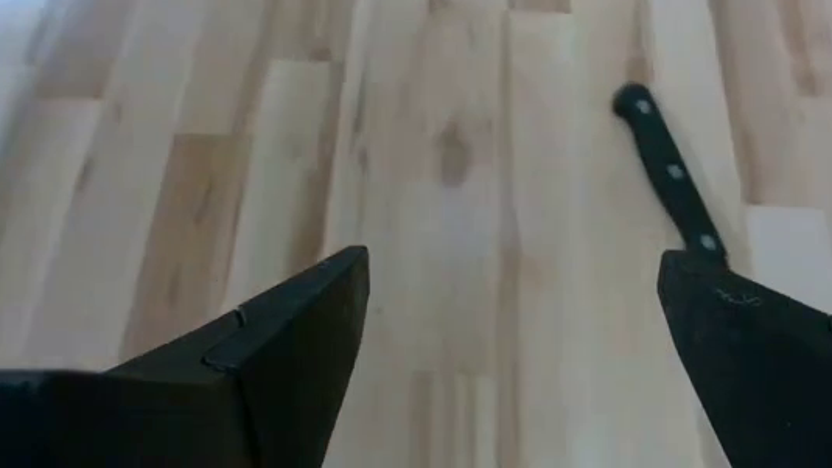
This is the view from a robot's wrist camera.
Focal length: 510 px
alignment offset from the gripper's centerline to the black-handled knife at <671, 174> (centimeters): 9.4 right, 2.6 down
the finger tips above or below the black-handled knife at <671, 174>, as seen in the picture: below
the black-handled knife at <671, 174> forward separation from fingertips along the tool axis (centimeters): 15.3
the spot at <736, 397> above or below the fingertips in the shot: below
